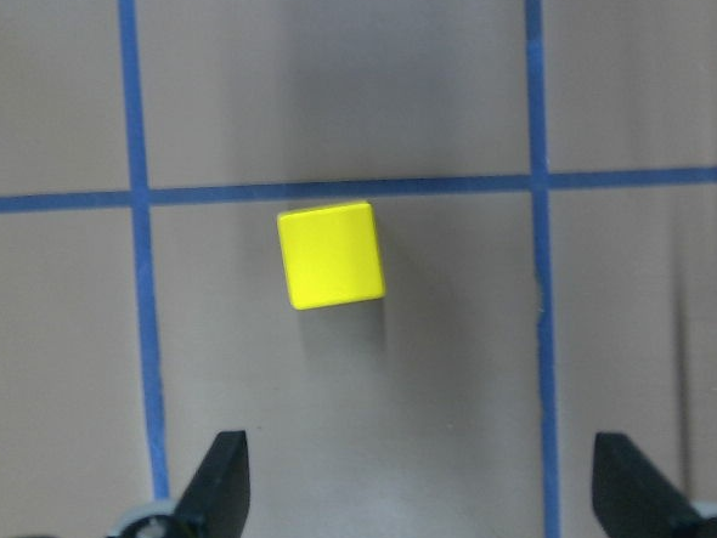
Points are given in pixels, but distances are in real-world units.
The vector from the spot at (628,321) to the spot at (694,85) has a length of 145 millimeters.
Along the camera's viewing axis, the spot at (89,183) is 337 millimeters out.
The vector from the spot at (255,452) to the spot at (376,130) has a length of 208 millimeters.
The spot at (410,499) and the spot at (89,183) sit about 272 millimeters from each other.
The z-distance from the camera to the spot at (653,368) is 338 millimeters.
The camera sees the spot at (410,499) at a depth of 345 millimeters.
